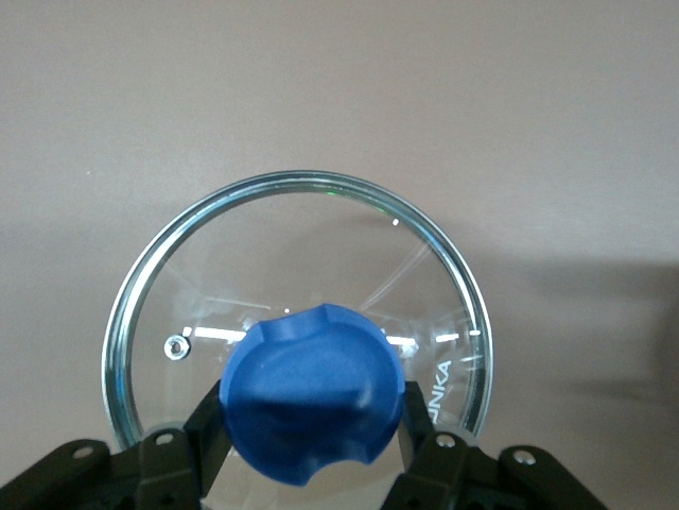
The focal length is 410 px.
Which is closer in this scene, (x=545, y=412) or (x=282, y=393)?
(x=282, y=393)

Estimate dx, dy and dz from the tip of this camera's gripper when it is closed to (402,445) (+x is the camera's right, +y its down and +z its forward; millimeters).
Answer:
(31, 2, -24)

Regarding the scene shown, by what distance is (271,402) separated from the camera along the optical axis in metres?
0.130

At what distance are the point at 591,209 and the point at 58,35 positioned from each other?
455mm

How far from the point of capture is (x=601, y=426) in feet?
1.151

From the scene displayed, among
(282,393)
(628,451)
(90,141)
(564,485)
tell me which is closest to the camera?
(564,485)

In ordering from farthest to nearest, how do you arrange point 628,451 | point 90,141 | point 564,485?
point 628,451, point 90,141, point 564,485

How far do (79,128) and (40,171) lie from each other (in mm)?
47

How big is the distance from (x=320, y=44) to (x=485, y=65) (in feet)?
0.443

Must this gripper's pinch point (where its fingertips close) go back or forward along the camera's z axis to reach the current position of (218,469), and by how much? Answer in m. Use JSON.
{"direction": "back", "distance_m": 0.023}

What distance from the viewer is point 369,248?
1.099ft

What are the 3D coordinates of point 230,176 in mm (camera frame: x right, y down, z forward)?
(-91, -67, 333)

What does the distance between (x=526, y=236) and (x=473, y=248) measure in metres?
0.046

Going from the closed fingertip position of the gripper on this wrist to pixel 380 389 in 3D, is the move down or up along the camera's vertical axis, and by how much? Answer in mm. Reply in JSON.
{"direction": "up", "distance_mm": 21}

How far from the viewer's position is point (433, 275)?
0.335 m

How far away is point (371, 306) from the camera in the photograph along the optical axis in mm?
333

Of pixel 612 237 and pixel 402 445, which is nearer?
pixel 402 445

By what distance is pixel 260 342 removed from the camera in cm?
12.9

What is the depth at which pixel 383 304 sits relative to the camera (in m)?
0.332

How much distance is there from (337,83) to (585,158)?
21.4 cm

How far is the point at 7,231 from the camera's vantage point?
33.0 centimetres

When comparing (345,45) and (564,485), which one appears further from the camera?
(345,45)

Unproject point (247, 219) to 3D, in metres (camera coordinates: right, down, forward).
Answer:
(-0.077, -0.033, 0.334)

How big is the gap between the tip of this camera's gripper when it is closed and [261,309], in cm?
18.0

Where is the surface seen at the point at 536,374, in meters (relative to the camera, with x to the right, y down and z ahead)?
(0.164, 0.098, 0.347)

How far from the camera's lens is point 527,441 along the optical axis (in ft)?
1.148

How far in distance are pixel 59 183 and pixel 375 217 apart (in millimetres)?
256
